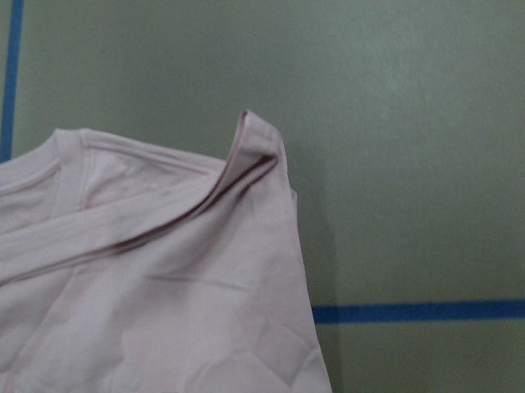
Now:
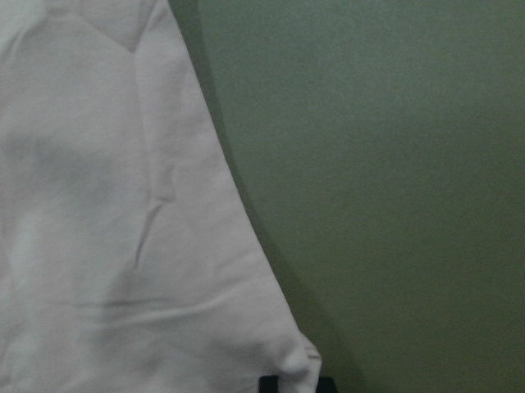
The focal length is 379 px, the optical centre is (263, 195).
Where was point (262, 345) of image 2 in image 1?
out of view
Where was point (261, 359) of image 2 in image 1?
out of view
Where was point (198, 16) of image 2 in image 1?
[341, 351]
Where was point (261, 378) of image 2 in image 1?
out of view
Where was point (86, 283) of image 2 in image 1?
out of view
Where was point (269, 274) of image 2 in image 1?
out of view
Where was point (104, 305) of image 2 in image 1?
out of view
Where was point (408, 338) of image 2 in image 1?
out of view
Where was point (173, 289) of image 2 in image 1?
out of view
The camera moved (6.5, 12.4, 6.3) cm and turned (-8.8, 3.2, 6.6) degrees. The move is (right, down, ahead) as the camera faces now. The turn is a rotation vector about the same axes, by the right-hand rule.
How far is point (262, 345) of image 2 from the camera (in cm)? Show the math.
Match in image 1: out of view, so can't triangulate
Estimated depth ≈ 14.7 cm
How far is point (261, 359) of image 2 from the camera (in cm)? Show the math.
Match in image 1: out of view, so can't triangulate
Estimated depth ≈ 14.8 cm
